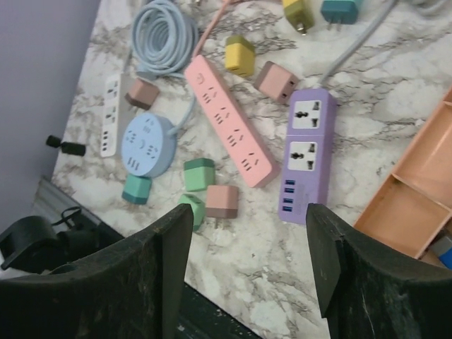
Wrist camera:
Asked which side of the yellow plug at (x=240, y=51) the purple power strip is on, which answer would be the truth, left or right? right
On which side of the round blue socket hub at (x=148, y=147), left or right as the camera sees it, should a brace go so it doesn't tip when the gripper pulls it sideways? right
Calling sorted(objects, key=lambda o: o.y) on pixel coordinates with y pointing down, which is last, the purple power strip or the yellow plug? the purple power strip
If I put my fingers on the left side of the yellow plug, from the camera's view, are they between the yellow plug and the round blue socket hub? yes
To slide the purple power strip toward the centre of the photo, which side of it should I push, left or right? right
Cropping away the upper part of the picture bit by bit, which of the purple power strip or the yellow plug is the last to remain? the purple power strip
